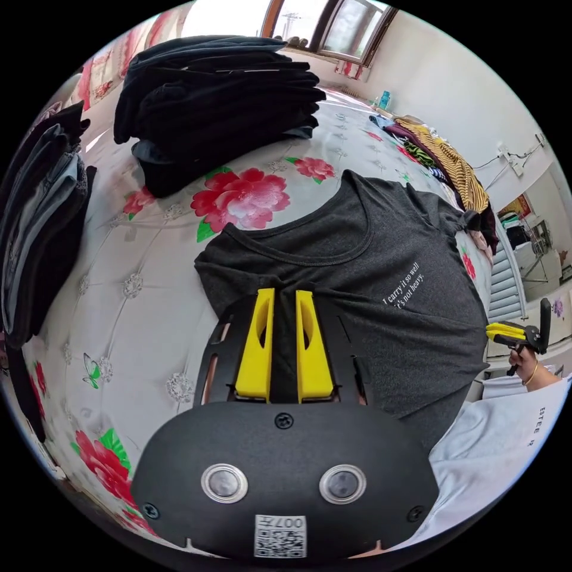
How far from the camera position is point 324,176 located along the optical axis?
28.2 centimetres

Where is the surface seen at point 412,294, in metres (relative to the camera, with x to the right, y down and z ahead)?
(0.199, 0.007, 0.225)

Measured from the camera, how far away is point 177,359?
154 millimetres

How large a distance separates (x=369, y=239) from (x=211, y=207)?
249 mm

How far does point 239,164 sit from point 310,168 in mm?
138

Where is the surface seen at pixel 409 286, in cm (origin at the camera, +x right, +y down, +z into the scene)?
(19.4, -0.7, 22.8)

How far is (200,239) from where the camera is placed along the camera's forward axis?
0.661 feet

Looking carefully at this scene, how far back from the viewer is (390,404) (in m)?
0.162

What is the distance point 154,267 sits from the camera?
179mm

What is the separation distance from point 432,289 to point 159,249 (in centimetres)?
44.3

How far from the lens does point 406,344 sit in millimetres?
194

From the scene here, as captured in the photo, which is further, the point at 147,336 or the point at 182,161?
the point at 182,161

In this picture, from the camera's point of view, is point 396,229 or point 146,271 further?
point 396,229

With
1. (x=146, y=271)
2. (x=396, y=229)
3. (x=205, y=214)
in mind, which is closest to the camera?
(x=146, y=271)

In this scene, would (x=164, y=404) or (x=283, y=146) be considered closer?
(x=164, y=404)

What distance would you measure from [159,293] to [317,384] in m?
0.205

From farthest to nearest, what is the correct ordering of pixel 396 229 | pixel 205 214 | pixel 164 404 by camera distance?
pixel 396 229 > pixel 205 214 > pixel 164 404

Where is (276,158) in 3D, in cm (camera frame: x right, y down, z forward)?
(-2.3, -26.6, 27.8)

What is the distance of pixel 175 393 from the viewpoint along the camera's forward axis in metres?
0.141

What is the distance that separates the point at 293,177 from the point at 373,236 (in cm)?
17.5

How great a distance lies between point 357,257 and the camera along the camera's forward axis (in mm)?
226

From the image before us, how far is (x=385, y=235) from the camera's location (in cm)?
25.0

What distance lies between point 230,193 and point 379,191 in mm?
295
